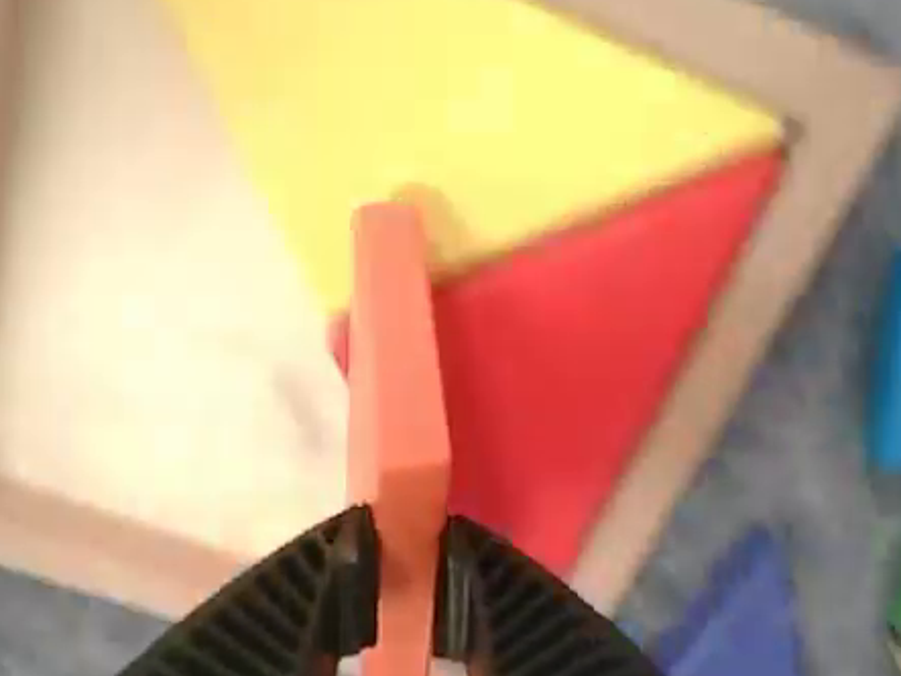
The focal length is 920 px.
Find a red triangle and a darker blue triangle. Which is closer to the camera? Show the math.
Red triangle: pixel (590, 355), depth ≈ 13.2 cm
Darker blue triangle: pixel (743, 648), depth ≈ 16.0 cm
Depths: 13.2 < 16.0
Answer: red triangle
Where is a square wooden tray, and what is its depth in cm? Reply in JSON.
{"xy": [814, 251], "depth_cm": 12.7}
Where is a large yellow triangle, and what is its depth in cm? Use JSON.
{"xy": [430, 88], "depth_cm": 11.9}
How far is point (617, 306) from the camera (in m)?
0.129
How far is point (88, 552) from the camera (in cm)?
14.9
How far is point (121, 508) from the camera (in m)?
0.153
